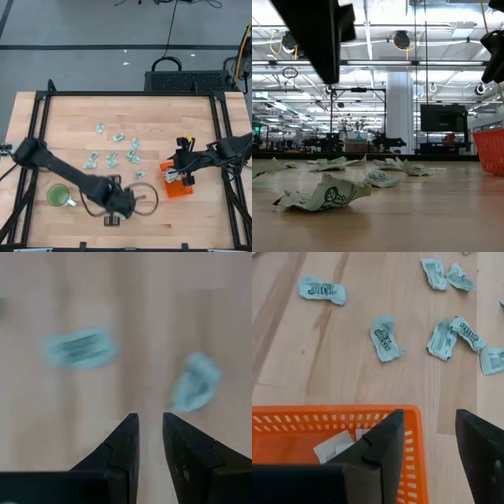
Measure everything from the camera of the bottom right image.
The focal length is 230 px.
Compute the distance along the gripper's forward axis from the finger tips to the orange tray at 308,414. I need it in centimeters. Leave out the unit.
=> 5.7
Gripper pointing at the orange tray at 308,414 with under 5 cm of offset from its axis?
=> no
